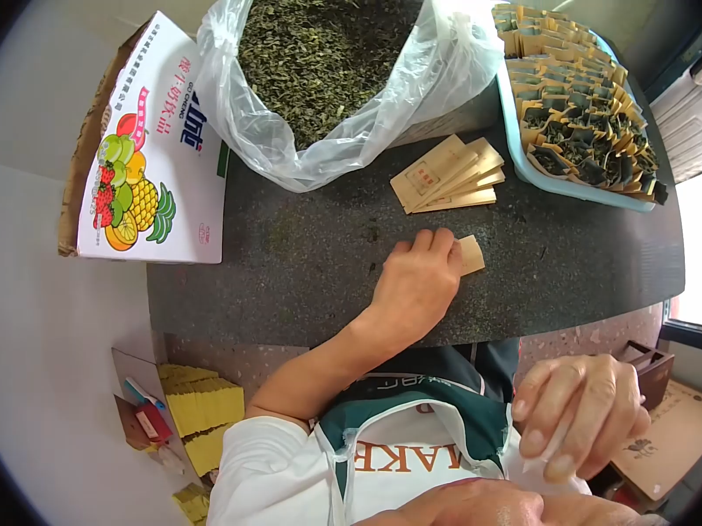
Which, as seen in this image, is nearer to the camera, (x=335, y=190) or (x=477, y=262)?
(x=477, y=262)

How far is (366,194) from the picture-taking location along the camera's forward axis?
34.8 centimetres

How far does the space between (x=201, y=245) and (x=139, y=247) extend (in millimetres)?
115

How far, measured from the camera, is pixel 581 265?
0.893ft

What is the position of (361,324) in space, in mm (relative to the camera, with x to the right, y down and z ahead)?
(10, 59, 253)

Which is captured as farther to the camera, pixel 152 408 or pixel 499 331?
pixel 152 408

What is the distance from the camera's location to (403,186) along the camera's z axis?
333mm

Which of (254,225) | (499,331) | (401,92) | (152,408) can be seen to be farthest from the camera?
(152,408)

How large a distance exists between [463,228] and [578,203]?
0.186 m

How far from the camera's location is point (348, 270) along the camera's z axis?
1.155 feet

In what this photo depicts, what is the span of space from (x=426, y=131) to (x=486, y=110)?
0.311ft

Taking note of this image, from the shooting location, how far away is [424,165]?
322 mm

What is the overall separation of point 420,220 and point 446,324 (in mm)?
136

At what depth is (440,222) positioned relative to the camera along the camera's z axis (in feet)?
1.067

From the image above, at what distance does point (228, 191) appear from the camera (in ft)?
1.333

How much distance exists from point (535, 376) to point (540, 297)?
0.216 m

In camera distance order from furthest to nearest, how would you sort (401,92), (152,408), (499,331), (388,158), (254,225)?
(152,408) > (254,225) > (388,158) > (499,331) > (401,92)

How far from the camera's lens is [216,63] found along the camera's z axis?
213 millimetres

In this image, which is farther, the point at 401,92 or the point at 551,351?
the point at 551,351

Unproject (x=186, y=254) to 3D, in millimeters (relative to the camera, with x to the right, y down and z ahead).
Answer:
(-227, -10, 322)

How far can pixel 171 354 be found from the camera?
1.422 m

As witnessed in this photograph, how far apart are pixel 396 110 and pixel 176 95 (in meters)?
0.309

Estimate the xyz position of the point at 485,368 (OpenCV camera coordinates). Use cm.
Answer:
(22.3, 18.1, 38.7)
